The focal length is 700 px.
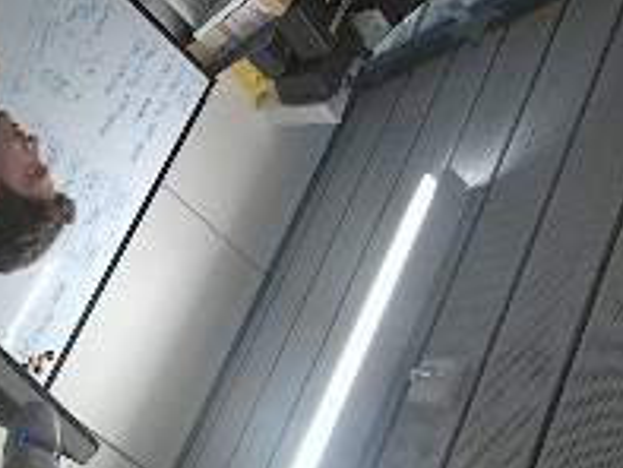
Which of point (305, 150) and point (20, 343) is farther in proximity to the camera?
point (305, 150)

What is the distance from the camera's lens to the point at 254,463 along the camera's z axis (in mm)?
2169

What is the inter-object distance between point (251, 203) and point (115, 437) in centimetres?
93.7

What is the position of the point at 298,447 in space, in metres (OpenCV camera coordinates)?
(-0.035, 0.572, 2.089)

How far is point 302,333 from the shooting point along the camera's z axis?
7.793 feet

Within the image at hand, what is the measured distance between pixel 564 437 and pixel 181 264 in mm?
1284

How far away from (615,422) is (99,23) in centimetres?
159.6

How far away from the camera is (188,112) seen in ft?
7.555

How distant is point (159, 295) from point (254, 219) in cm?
47.1

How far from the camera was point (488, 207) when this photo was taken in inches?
85.45

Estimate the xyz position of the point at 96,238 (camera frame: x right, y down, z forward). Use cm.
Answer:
(-63.6, 0.1, 207.5)

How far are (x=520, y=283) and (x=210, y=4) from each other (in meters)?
1.225

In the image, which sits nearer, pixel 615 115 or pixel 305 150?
pixel 615 115

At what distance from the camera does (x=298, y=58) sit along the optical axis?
2.529 meters

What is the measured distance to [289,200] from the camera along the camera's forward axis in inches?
110.20

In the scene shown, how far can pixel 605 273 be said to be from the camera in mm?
1809

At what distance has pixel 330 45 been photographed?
2.486m

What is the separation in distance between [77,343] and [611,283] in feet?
4.633

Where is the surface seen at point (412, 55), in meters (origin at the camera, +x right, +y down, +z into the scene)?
(0.297, -0.553, 2.823)

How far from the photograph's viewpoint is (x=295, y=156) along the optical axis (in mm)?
2834
